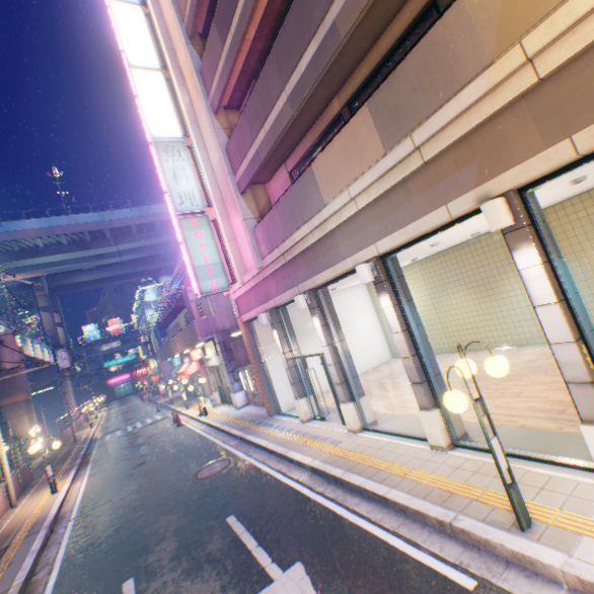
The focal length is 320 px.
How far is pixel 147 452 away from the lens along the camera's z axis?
1604 cm

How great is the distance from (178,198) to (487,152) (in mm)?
11674

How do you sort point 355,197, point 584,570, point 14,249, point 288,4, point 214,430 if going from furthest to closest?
1. point 14,249
2. point 214,430
3. point 288,4
4. point 355,197
5. point 584,570

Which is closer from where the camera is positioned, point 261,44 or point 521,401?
point 521,401

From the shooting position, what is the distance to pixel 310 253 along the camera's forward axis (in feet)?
29.4

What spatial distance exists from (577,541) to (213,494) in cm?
786

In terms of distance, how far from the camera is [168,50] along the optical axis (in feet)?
44.0

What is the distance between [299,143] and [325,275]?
4454 millimetres

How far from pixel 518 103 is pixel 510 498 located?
203 inches

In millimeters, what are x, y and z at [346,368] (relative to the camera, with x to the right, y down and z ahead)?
(1408, 2053, 9456)

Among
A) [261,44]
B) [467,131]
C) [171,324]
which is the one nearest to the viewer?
[467,131]

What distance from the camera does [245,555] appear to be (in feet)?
19.5

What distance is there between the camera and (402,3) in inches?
245

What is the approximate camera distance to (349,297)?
691 inches

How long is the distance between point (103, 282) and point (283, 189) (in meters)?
69.4

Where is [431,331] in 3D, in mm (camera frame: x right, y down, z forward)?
(6254, 1616, 15309)

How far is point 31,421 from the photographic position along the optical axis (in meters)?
25.8

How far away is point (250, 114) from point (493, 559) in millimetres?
10803

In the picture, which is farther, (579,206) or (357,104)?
(579,206)

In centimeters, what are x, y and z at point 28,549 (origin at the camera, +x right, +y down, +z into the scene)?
(-720, 677, 878)

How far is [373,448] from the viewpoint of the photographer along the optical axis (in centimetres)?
793

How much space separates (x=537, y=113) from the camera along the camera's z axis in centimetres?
414

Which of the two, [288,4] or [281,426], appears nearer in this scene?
[288,4]
